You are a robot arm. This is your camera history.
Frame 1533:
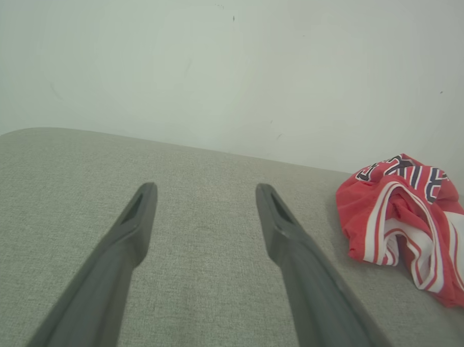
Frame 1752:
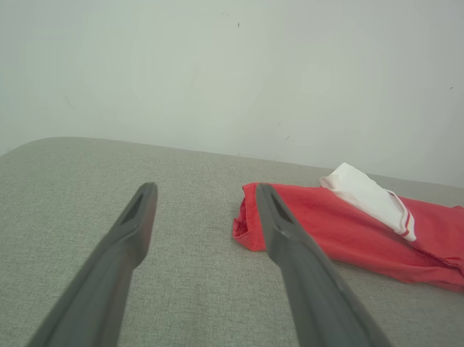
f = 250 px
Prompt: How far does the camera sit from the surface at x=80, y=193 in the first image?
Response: about 27.0 centimeters

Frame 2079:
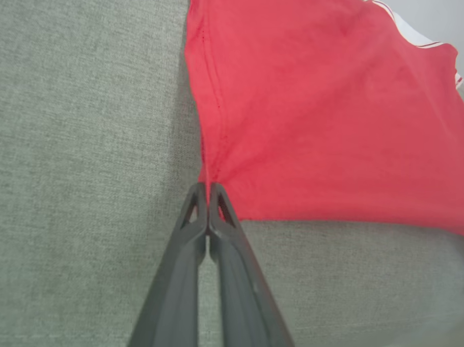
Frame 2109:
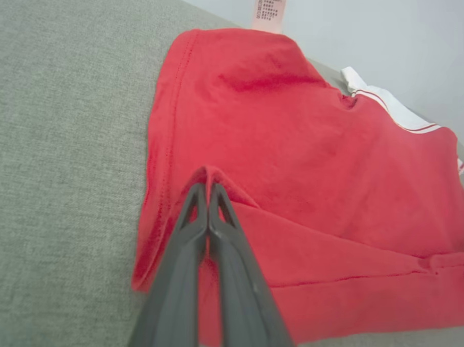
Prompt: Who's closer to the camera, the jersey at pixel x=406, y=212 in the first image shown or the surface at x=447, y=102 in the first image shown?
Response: the jersey at pixel x=406, y=212 in the first image shown

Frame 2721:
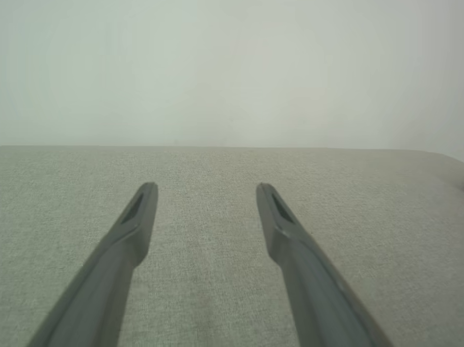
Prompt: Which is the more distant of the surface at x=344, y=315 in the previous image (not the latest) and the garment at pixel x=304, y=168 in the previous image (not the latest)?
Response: the garment at pixel x=304, y=168 in the previous image (not the latest)

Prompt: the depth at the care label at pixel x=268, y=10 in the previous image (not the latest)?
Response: about 21.6 centimeters

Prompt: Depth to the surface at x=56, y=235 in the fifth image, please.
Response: about 18.2 centimeters

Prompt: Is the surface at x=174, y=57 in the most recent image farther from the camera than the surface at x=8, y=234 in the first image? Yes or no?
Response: yes

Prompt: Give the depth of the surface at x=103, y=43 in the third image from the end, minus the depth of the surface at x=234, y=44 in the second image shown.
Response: -45.7 centimeters

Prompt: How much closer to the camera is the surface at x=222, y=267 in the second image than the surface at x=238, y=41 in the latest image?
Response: 27.2 centimeters

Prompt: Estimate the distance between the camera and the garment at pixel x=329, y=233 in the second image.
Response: about 27.8 centimeters

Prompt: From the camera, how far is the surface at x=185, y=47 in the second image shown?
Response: about 56.8 centimeters

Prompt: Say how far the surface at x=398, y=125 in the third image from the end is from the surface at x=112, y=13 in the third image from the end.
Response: about 24.2 centimeters

